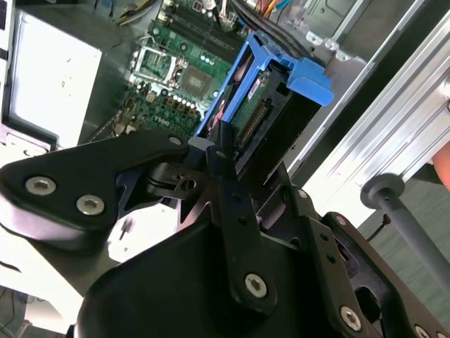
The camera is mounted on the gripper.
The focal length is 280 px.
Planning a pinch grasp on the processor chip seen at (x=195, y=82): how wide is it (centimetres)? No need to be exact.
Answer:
roughly 4 cm
